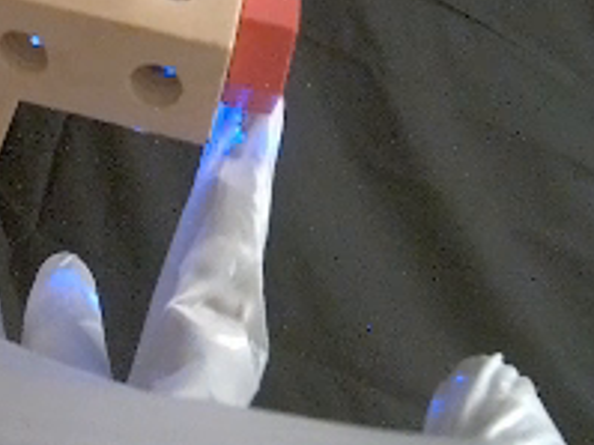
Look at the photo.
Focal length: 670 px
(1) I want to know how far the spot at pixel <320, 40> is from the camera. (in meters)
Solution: 0.739 m.
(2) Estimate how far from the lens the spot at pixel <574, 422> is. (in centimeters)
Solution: 79.9 cm.
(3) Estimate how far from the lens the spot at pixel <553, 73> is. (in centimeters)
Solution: 80.4 cm.
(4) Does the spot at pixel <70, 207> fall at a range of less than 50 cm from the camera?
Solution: No.
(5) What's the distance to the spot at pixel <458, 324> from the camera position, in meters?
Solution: 0.769 m.
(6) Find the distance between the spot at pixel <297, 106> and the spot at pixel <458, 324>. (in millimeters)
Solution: 273 mm.
